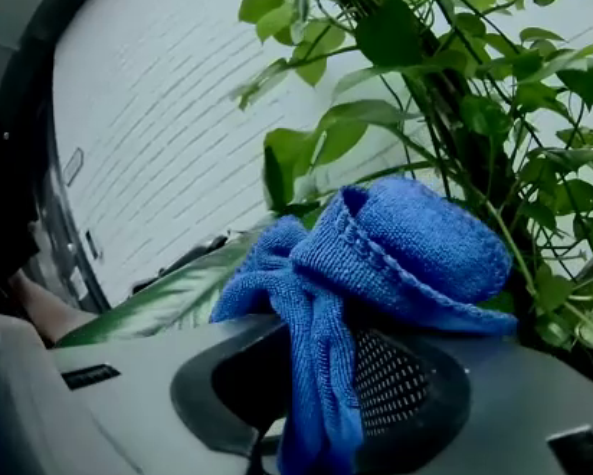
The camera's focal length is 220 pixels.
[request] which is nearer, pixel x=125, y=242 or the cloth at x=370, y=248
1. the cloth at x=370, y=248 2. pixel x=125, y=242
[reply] 1
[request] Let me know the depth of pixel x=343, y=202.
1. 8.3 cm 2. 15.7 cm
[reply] 1
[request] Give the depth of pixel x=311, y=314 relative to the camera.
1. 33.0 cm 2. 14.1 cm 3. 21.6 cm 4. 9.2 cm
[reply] 4
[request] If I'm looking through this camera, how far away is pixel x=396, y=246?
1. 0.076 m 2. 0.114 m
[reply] 1
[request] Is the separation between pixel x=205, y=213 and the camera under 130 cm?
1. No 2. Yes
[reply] 2
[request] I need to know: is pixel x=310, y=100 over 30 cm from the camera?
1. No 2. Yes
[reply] 2
